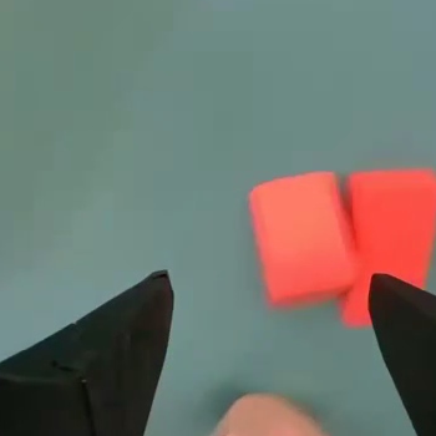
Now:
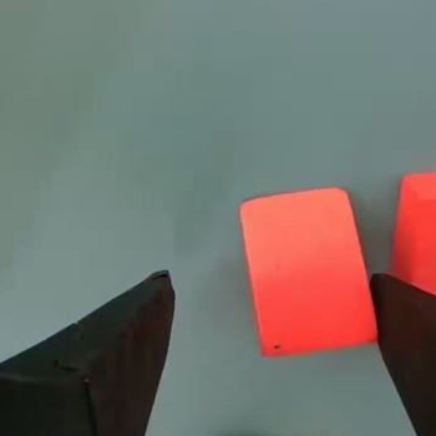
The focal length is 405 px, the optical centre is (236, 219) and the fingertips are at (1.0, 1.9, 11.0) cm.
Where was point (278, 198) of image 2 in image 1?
[284, 181]
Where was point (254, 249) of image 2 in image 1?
[264, 226]
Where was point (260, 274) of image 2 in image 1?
[268, 247]
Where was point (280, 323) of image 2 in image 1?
[285, 287]
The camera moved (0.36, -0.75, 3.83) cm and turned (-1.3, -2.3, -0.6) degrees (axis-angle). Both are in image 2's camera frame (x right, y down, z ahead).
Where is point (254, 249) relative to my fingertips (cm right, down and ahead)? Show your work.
In image 1: (264, 226)
Lens distortion: small
Without the rotation = (264, 226) rotated by (1.3, 2.3, 0.6) degrees = (280, 217)
Shift in y = 217 - 249 = -32 px
Pixels from centre = 217 - 219 = -2 px
Depth = (focal length * move down - pixels from centre * move ahead) / shift = (405 * (-0.75) - (-2) * 3.83) / (-32) = (-303.75 - (-7.66)) / (-32) = -296.09 / (-32) = 9.3 cm
Right of the camera = (x - centre x) * depth / focal length = (254 - 236) * 9.3 / 405 = 0.4 cm
Down from the camera = (y - centre y) * depth / focal length = (249 - 219) * 9.3 / 405 = 0.7 cm
From the fingertips = (right, down, depth) - fingertips = (0.4, 0.7, 9.3) - (1.0, 1.9, 11.0) = (-0.6, -1.2, -1.7) cm
Between the fingers? maybe
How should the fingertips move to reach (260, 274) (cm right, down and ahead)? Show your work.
In image 1: (268, 247)
Lens distortion: small
Without the rotation = (268, 247) rotated by (1.3, 2.3, 0.6) degrees = (284, 238)
Shift in y = 238 - 274 = -36 px
Pixels from centre = 238 - 219 = 19 px
Depth = (focal length * move down - pixels from centre * move ahead) / shift = (405 * (-0.75) - 19 * 3.83) / (-36) = (-303.75 - 72.77) / (-36) = -376.52 / (-36) = 10.5 cm
Right of the camera = (x - centre x) * depth / focal length = (260 - 236) * 10.5 / 405 = 0.6 cm
Down from the camera = (y - centre y) * depth / focal length = (274 - 219) * 10.5 / 405 = 1.4 cm
From the fingertips = (right, down, depth) - fingertips = (0.6, 1.4, 10.5) - (1.0, 1.9, 11.0) = (-0.4, -0.5, -0.5) cm
Between the fingers? yes
